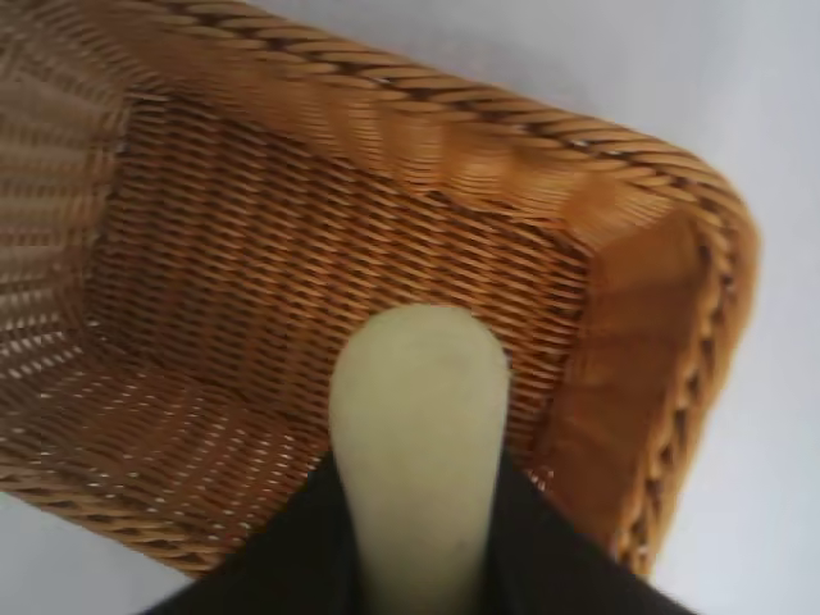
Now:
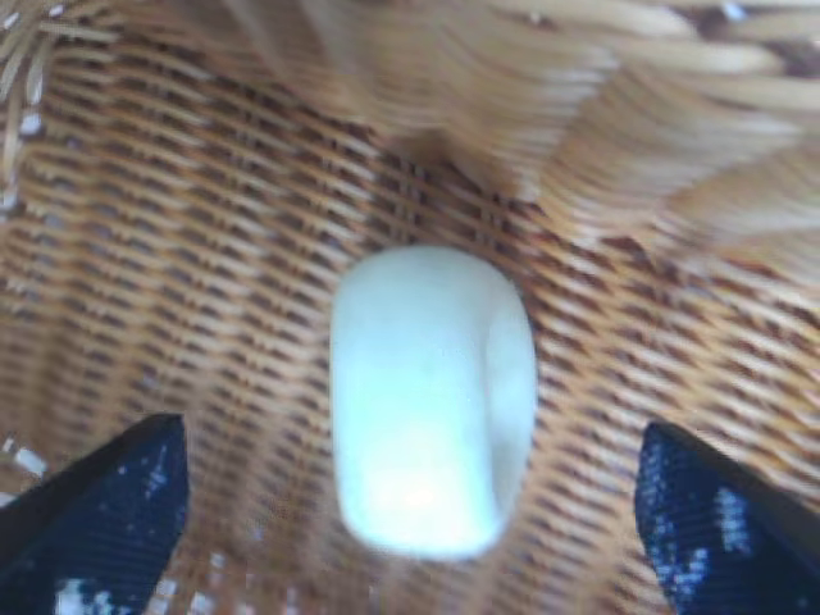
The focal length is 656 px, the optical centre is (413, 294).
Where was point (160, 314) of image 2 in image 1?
[192, 250]
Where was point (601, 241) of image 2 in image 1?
[425, 195]
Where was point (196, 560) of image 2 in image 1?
[214, 395]
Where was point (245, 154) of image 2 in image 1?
[237, 158]
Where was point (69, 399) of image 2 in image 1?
[140, 304]
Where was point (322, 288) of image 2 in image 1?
[281, 231]
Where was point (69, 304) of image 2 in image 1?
[141, 247]
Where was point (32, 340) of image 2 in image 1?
[119, 270]
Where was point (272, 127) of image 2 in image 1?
[250, 143]
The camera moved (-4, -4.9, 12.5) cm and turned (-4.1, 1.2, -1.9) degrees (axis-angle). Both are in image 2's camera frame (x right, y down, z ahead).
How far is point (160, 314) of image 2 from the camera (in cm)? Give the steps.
In image 1: (192, 250)
Lens distortion: small
With the camera's turn undone = (192, 250) rotated by (4.1, -1.2, 1.9) degrees = (177, 194)
Parallax in y = 194 − 314 = -120 px
Pixels from centre = 194 − 294 = -100 px
Depth = (focal length × move down − pixels from centre × move ahead) ÷ parallax = (656 × (-4.9) − (-100) × 12.5) ÷ (-120) = (-3214.4 − (-1250)) ÷ (-120) = -1964.4 ÷ (-120) = 16.4 cm
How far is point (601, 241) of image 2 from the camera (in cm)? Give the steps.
In image 1: (425, 195)
Lens distortion: small
With the camera's turn undone = (425, 195) rotated by (4.1, -1.2, 1.9) degrees = (415, 147)
Parallax in x = 415 − 601 = -186 px
Pixels from centre = 415 − 413 = 2 px
Depth = (focal length × move right − pixels from centre × move ahead) ÷ parallax = (656 × (-4) − 2 × 12.5) ÷ (-186) = (-2624 − 25) ÷ (-186) = -2649 ÷ (-186) = 14.2 cm
